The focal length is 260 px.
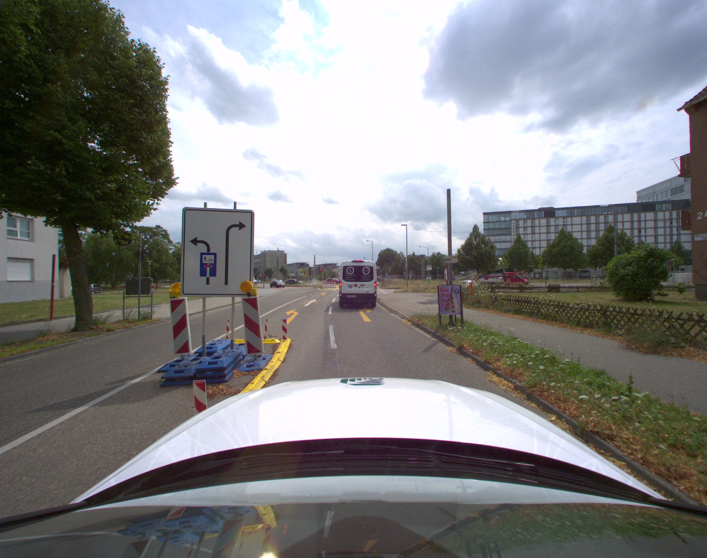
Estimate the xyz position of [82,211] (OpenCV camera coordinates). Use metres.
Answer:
(-7.66, -1.80, 7.35)

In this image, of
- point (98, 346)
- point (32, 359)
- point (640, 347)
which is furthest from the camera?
point (98, 346)

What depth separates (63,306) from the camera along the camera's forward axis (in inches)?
567

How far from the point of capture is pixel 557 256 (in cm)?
6523

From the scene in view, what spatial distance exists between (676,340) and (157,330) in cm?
1323

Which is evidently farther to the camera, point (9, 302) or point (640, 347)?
point (9, 302)

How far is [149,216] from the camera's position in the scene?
950cm

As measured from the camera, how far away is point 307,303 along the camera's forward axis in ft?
55.5

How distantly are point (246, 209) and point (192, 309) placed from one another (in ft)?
39.8

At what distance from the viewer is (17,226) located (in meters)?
17.3

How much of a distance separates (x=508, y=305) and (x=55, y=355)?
14058 mm

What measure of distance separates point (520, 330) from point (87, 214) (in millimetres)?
12413

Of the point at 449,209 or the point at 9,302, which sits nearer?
the point at 449,209

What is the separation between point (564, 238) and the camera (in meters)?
63.5

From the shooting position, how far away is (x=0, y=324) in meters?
8.86

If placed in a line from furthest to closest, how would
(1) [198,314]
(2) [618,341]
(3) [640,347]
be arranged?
(1) [198,314], (2) [618,341], (3) [640,347]

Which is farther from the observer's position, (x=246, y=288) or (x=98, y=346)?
(x=98, y=346)

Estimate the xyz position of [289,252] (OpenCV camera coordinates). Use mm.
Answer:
(-1333, -479, 5096)

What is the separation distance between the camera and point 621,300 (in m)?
11.9

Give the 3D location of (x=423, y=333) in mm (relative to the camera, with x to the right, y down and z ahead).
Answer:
(1852, 1579, 7563)

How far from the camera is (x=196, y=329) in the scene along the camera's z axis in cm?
884

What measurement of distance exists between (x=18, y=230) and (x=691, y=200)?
38412mm

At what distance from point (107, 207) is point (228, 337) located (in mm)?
5366
